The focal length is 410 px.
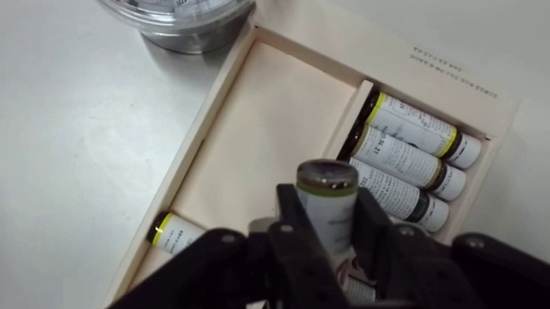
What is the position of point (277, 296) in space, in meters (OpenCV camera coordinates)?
(0.000, 0.037, 0.105)

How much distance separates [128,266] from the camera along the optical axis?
0.833ft

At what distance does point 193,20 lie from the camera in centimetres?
23.3

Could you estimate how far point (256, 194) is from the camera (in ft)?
0.94

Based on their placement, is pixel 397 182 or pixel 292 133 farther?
pixel 292 133

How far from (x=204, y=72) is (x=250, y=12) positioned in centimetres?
5.4

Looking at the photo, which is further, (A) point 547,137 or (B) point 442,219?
(A) point 547,137

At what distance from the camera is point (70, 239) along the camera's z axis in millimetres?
281

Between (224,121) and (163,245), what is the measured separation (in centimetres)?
9.7

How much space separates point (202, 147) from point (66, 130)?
0.10m

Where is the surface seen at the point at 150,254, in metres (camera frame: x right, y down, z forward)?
(-0.088, 0.070, 0.278)

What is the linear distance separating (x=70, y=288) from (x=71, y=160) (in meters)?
0.09

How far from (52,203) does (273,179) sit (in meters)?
0.16

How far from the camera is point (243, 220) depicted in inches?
11.20

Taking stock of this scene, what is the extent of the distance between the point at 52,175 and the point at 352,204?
0.23 meters

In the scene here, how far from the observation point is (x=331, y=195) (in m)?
0.16

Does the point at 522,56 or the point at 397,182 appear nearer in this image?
the point at 397,182

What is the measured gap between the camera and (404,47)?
27.6 centimetres

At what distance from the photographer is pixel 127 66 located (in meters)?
0.30

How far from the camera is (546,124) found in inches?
12.01

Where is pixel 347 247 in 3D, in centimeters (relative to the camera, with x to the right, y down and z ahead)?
(3.0, 3.9, 16.9)
